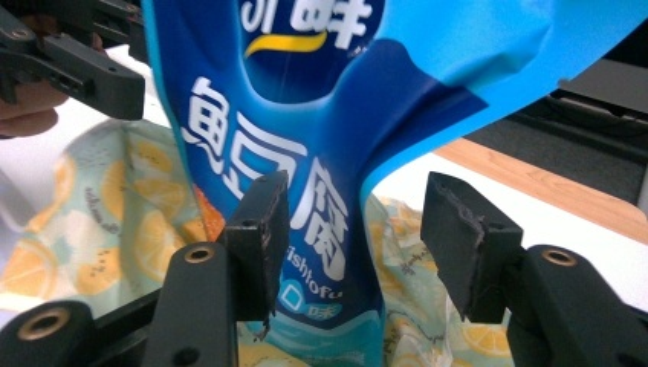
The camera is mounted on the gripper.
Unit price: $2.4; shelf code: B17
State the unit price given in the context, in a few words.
$2.4

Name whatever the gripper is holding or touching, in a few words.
a blue snack bag

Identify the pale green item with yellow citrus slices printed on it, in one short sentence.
It is a piece of fabric, possibly a cloth bag.

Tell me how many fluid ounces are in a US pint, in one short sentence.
There are 16 US fluid ounces in a US pint.

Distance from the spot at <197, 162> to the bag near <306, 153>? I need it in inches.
around 3.1 in

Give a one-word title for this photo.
Grasping

